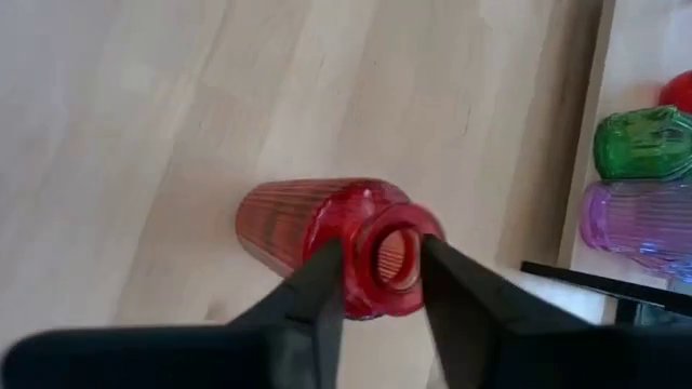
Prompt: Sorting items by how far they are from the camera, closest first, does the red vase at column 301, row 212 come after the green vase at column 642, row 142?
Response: no

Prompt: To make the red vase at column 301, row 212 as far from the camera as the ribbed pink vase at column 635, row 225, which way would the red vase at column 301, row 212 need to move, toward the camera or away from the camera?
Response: away from the camera

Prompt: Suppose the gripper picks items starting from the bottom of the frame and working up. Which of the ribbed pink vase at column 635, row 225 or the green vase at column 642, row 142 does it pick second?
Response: the green vase

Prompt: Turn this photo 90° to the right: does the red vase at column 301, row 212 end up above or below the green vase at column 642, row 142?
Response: above

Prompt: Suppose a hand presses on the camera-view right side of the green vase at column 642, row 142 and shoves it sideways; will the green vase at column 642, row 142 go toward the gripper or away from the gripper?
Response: toward the gripper

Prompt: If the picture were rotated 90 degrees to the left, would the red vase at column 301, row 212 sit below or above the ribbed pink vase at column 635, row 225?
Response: below

